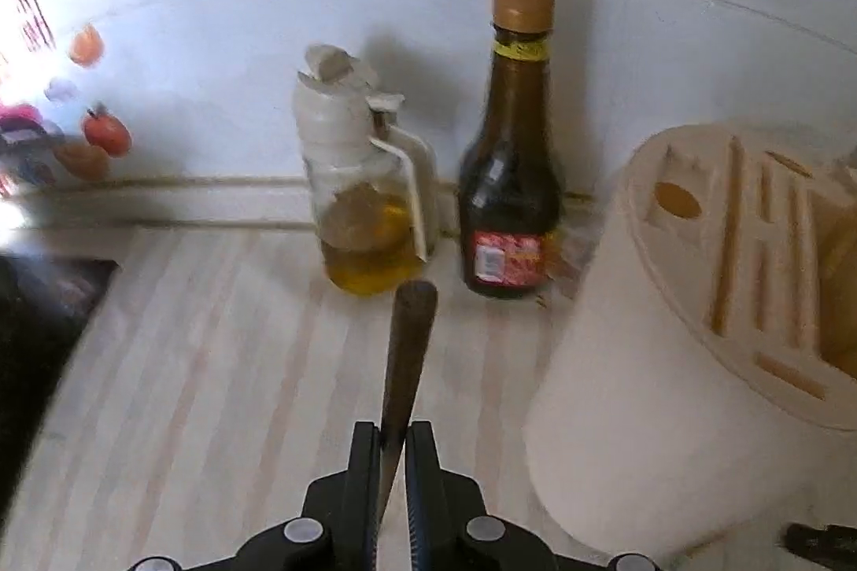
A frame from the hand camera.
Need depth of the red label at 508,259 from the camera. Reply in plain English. Relative to the camera, the red label at 508,259 sits at a depth of 32.0 cm.
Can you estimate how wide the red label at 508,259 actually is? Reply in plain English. The span of the red label at 508,259 from edge to edge is 4.9 cm.
